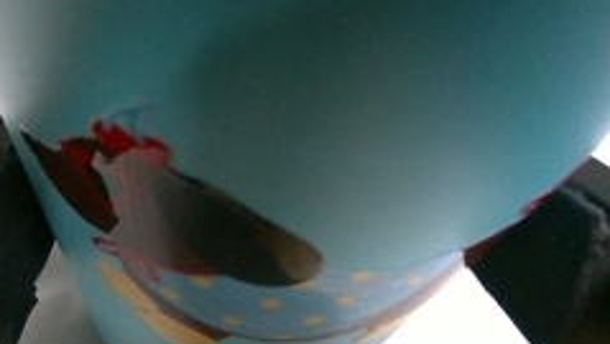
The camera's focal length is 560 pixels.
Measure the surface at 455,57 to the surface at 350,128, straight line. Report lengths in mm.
10 mm.
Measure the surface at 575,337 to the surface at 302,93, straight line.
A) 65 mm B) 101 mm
A) 65 mm
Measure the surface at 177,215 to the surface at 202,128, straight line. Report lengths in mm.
11 mm.
